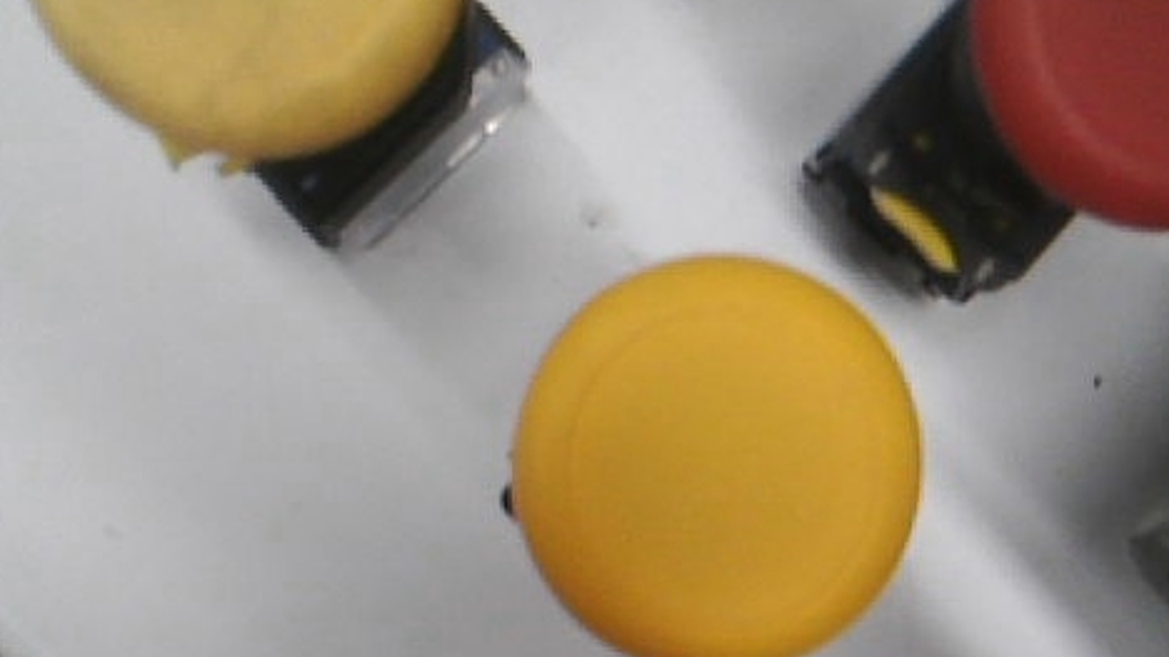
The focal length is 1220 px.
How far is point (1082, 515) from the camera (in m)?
0.193
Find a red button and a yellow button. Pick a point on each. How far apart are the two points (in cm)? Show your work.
Red button: pixel (1167, 93), depth ~ 11.2 cm
Yellow button: pixel (718, 485), depth ~ 11.3 cm
Difference across the image ~ 5.4 cm
Depth difference = 11.3 - 11.2 = 0.1 cm
Straight-line distance = sqrt(difference across the image**2 + depth difference**2) = sqrt(5.4**2 + 0.1**2) = 5.4 cm
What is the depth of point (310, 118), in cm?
10.7
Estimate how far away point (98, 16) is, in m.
0.103
